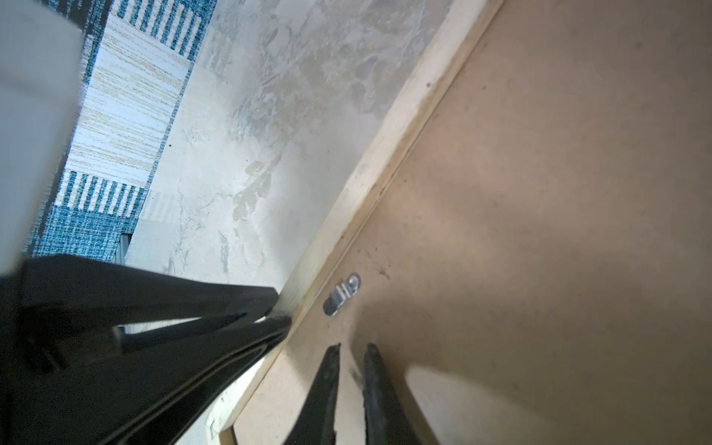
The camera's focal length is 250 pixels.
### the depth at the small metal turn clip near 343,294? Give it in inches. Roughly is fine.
5 in

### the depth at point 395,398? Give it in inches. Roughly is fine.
3 in

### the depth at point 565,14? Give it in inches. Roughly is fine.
3 in

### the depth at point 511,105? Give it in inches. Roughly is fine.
3 in

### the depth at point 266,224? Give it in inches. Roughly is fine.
7 in

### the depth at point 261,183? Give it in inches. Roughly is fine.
8 in

